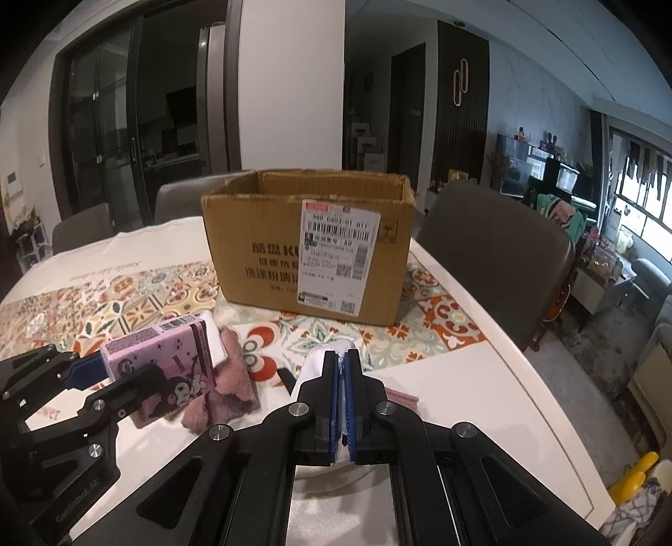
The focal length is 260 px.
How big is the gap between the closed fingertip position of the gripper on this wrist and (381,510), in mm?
132

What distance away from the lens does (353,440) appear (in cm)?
7.0

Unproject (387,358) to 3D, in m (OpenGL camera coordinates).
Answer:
(0.050, -0.073, -0.265)

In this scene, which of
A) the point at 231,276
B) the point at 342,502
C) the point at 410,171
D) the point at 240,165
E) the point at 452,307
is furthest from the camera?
the point at 410,171

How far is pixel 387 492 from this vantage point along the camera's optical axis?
0.15 meters

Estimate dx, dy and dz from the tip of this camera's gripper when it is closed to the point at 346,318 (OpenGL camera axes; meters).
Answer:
(0.007, 0.002, -0.176)

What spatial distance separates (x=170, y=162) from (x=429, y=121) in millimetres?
3206

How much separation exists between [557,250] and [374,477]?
0.38 m

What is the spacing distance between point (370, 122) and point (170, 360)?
13.831ft

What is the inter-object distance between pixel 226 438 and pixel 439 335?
0.28m

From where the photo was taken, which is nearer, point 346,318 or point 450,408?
point 450,408

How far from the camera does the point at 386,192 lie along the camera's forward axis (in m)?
0.34

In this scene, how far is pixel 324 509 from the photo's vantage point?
0.14 meters

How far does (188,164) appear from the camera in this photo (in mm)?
2690

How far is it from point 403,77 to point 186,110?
290.3cm

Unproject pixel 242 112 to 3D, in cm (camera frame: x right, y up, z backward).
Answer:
(-53.1, 97.0, -110.9)

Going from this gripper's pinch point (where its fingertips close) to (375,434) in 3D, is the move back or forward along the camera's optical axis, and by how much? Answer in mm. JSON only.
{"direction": "back", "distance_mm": 57}

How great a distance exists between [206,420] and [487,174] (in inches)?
122.96

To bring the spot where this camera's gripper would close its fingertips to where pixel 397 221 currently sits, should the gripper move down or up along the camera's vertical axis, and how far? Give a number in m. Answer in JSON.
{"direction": "up", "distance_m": 0.098}

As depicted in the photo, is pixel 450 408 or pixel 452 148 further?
pixel 452 148

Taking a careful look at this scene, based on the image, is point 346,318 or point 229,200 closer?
point 229,200

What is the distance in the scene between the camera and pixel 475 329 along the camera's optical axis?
0.984 ft

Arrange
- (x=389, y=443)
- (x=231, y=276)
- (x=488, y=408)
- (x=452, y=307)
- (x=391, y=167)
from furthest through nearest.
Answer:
1. (x=391, y=167)
2. (x=452, y=307)
3. (x=231, y=276)
4. (x=488, y=408)
5. (x=389, y=443)

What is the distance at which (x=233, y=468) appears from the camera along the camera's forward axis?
0.184 ft

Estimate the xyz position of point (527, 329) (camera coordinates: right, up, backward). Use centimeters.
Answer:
(28.3, -6.0, -31.3)

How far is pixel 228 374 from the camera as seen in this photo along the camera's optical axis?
0.675ft

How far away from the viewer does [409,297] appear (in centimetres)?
35.3
